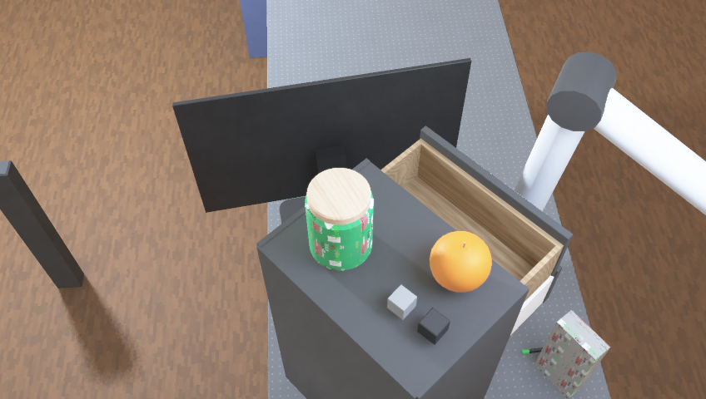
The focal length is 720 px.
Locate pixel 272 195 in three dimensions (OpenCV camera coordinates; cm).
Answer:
(-16.1, -0.8, 144.1)

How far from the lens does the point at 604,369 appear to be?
7.299 ft

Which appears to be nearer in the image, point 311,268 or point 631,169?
point 311,268

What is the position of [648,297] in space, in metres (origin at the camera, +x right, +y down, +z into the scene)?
(0.974, 0.322, 2.366)

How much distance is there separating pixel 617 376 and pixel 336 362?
1478 millimetres

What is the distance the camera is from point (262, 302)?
2.365m

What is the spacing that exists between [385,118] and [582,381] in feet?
1.959

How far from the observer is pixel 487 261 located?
90.4 centimetres

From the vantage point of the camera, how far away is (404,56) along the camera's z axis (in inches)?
74.15

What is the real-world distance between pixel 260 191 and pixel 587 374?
697 mm

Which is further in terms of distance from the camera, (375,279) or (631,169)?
(631,169)

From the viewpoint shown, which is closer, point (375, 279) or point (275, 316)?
point (375, 279)

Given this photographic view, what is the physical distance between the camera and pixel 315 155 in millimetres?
1340

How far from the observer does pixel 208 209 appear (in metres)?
1.437

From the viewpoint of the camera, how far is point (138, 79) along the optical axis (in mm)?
2951

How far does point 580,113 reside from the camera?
3.287 feet

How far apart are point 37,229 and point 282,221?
931mm
